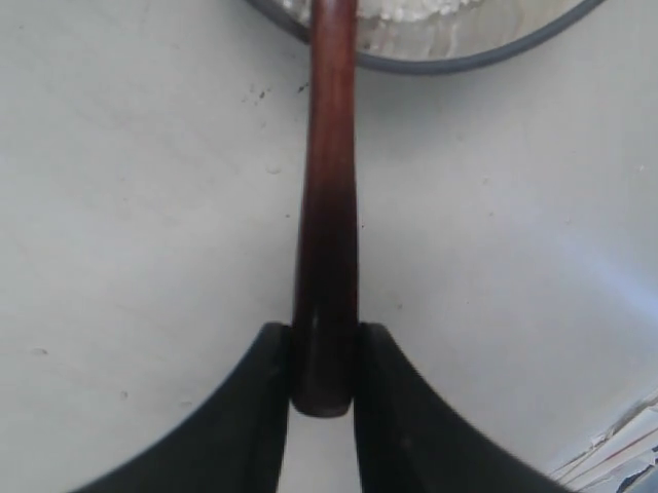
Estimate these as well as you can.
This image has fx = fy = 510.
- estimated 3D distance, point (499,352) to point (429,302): 10 cm
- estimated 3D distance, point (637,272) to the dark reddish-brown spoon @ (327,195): 35 cm
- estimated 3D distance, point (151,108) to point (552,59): 16 cm
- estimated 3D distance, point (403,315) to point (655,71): 17 cm
